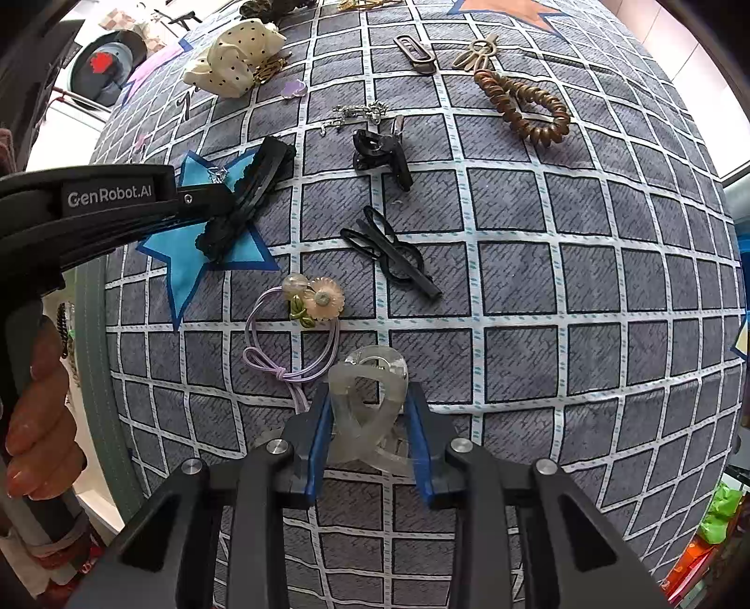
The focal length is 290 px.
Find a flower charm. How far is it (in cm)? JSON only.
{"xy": [324, 297], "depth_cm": 12.6}
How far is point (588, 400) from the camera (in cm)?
11.0
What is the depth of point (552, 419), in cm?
11.4
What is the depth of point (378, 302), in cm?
13.2
